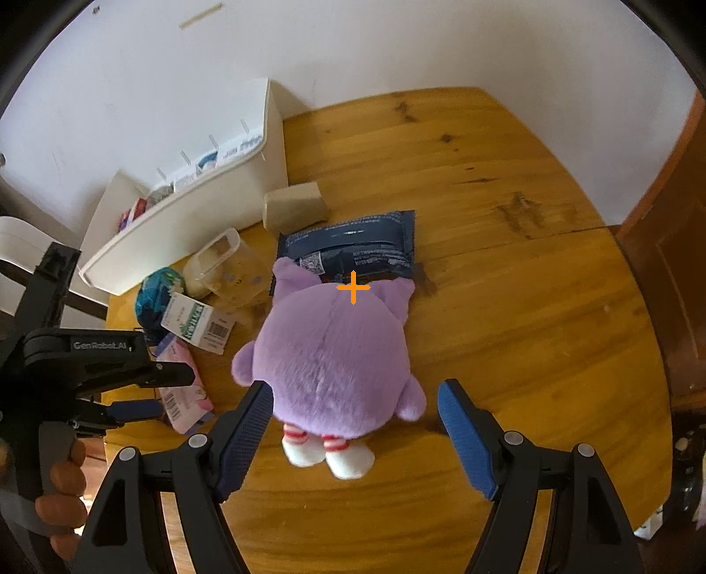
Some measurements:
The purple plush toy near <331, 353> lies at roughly 13.2 centimeters from the camera.
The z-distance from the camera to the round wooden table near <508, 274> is 19.4 centimeters.
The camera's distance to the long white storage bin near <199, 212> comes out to 21.3 centimeters.
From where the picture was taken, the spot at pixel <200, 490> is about 4.9 centimeters away.
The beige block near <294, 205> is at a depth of 22.6 centimeters.
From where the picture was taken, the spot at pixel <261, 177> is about 20.9 centimeters away.
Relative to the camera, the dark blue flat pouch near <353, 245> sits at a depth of 19.5 centimeters.
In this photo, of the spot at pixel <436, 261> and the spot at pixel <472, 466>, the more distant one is the spot at pixel <436, 261>.
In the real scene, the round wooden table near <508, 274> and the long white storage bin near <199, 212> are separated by 27.9 centimeters, point to point.
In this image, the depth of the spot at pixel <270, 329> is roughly 14.3 centimeters.
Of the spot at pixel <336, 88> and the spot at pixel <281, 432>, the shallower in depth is the spot at pixel <281, 432>.
